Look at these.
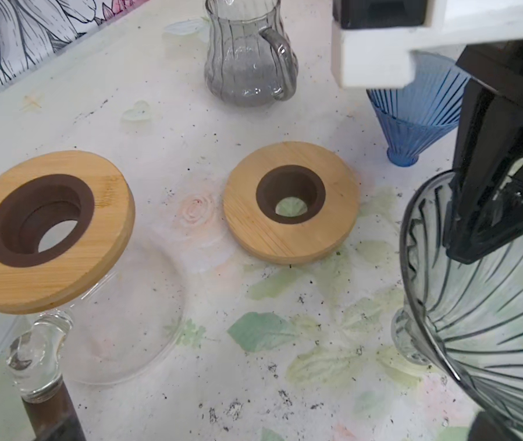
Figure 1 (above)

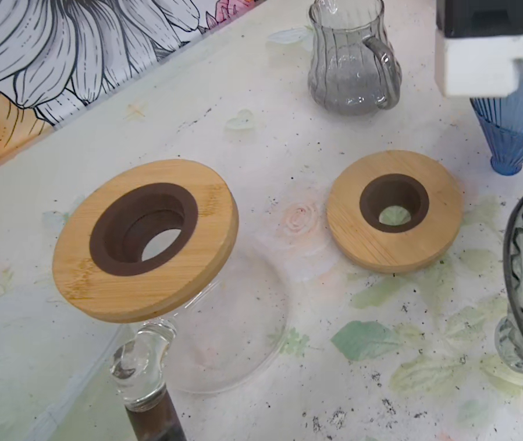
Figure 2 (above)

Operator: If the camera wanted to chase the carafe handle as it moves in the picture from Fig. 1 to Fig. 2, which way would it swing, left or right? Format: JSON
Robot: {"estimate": "right"}
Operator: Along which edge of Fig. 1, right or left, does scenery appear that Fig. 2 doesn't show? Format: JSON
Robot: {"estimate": "right"}
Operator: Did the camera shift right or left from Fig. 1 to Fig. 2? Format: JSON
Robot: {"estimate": "left"}
